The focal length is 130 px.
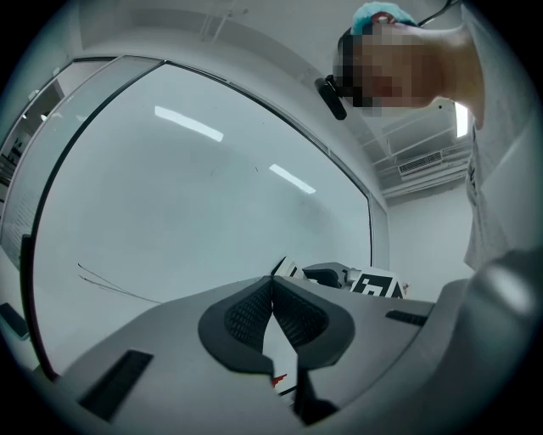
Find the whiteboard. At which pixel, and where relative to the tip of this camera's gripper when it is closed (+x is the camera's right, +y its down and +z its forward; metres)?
[212, 187], offset (-0.115, -0.107, 0.108)

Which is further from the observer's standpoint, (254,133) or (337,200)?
(337,200)

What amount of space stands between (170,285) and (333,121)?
2.12 metres

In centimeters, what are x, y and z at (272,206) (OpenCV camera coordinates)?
(0.3, -2.4, 28.6)

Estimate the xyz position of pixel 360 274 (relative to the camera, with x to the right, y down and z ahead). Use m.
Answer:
(0.132, 0.087, 0.160)

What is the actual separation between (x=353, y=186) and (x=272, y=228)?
21.82 inches

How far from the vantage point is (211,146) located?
8.92 inches

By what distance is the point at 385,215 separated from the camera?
2.08 m

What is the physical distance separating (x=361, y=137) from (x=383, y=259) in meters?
2.16

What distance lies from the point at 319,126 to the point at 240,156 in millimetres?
1350

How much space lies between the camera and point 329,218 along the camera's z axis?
1.334 ft

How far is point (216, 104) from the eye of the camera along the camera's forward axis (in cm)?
24.3

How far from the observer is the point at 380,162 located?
2063 millimetres

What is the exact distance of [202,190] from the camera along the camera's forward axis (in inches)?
8.12

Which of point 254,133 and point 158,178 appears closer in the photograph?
point 158,178

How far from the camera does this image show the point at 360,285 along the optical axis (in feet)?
0.48

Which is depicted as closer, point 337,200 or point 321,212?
point 321,212

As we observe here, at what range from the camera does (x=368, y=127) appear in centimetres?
156.6
